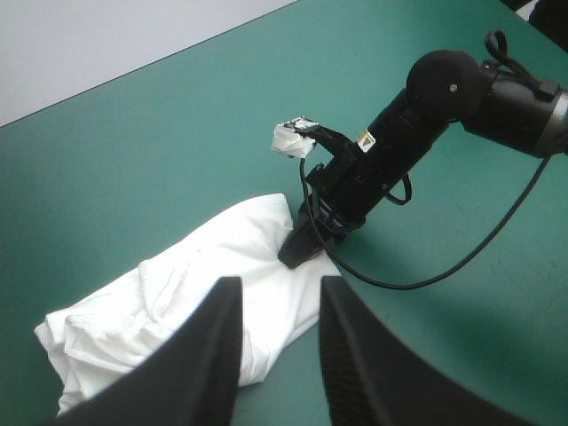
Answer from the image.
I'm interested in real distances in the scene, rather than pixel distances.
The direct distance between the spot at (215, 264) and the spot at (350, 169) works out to 0.175 metres.
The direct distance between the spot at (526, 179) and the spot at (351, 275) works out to 0.276 metres.
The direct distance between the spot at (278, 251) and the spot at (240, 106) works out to 0.213 metres.
